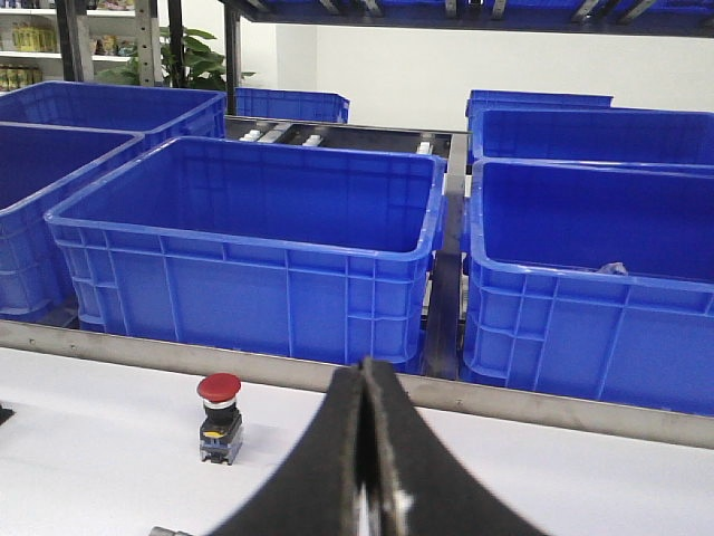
Q1. How far away from the viewer does point (277, 471) sit, in inches? No need to be exact.
A1. 3 inches

Q2. the depth at point (482, 317), in inches? No need to be exact.
A2. 22 inches

Q3. Distance of point (102, 181) from camera < 15 inches? Yes or no?
A3. no

Q4. In this picture, how far from the camera is point (614, 501), in inches? No need to be exact.
A4. 19 inches

Q5. Please identify which of point (630, 481) and point (490, 497) is nearest the camera.
A5. point (490, 497)

Q6. what depth is point (295, 252) at
Report lengths in inches. No need to be exact.
A6. 22 inches

